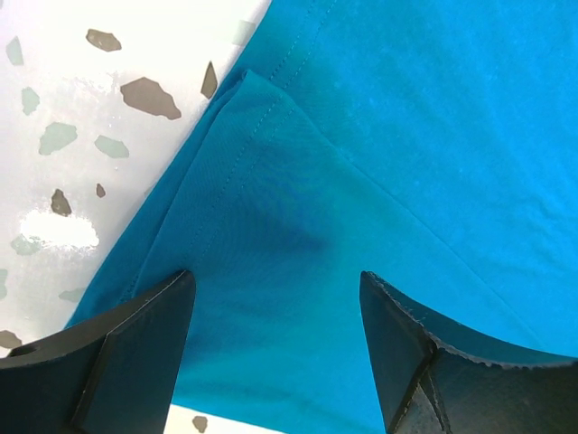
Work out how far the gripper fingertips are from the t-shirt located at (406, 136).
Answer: 91 mm.
